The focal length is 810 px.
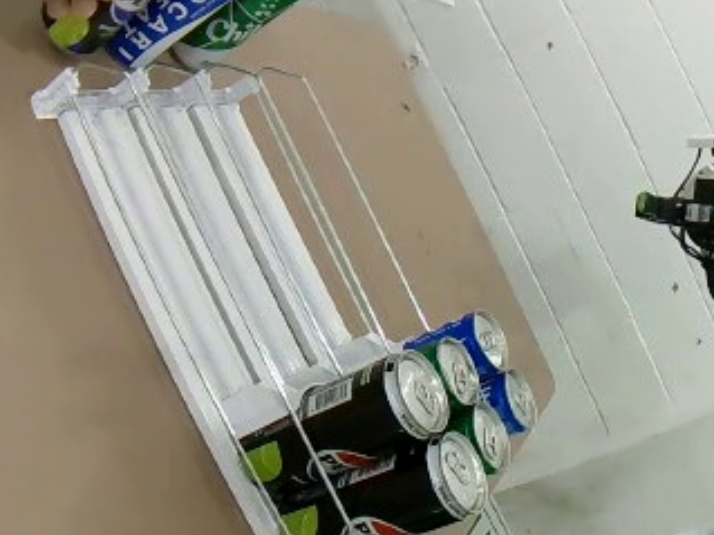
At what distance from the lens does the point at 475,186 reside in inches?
84.39

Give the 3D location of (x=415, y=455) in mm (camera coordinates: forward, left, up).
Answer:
(477, -34, -112)

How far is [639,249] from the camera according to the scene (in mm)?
1967

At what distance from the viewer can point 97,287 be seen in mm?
506

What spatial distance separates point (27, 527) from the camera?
15.28 inches

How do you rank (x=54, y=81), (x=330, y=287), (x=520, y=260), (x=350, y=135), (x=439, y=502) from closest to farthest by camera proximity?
(x=439, y=502), (x=54, y=81), (x=330, y=287), (x=350, y=135), (x=520, y=260)

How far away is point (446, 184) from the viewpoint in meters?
1.099

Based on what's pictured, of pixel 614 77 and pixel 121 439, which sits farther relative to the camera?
pixel 614 77

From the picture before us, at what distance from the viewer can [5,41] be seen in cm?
52.0

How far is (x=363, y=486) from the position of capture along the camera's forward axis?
488 millimetres

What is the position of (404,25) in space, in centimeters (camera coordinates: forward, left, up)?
(218.2, -11.6, 66.9)

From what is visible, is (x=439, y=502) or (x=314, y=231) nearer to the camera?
(x=439, y=502)

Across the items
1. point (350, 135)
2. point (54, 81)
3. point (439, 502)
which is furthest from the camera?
point (350, 135)

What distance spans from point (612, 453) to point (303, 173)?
5.177 feet

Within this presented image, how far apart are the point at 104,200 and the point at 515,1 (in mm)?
1738

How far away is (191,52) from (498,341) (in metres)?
0.357

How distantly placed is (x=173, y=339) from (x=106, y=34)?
0.225m

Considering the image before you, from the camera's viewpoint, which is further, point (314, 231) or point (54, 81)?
point (314, 231)

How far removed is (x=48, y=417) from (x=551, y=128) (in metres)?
1.794

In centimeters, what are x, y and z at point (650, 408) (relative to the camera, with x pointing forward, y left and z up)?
(199.5, -76.0, -36.2)

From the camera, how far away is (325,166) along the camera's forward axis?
2.722ft

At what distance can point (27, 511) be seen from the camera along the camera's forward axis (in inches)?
15.51

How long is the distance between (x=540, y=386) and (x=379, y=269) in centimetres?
37.8
